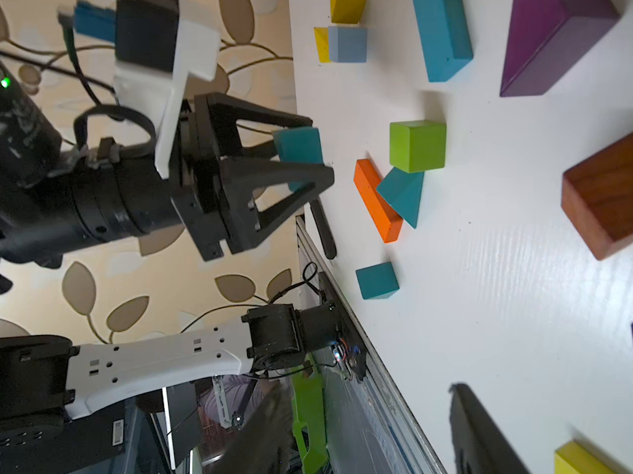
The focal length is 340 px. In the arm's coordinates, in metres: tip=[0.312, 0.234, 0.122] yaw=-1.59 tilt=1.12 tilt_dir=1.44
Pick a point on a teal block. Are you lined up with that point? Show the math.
Teal block: at (398, 188)
Going straight down, the gripper lands at: (617, 297)
Gap right in the picture ~ -0.156 m
Gap up in the picture ~ 0.005 m
Picture right, in the arm's axes = (cos(yaw), sin(yaw)) = (cos(-1.59), sin(-1.59)) = (-0.019, -1.000)
Picture up, in the arm's axes = (-sin(yaw), cos(yaw)) = (1.000, -0.019)
Move = gap right * picture right + gap up * picture up = -0.156 * (-0.019, -1.000) + 0.005 * (1.000, -0.019) = (0.008, 0.156) m
Goal = tip + move = (0.312, 0.234) + (0.008, 0.156) = (0.320, 0.390) m
Distance to move = sqrt(0.008**2 + 0.156**2) = 0.156 m
Lined up (within 0.02 m)? 0.156 >= 0.02, so no
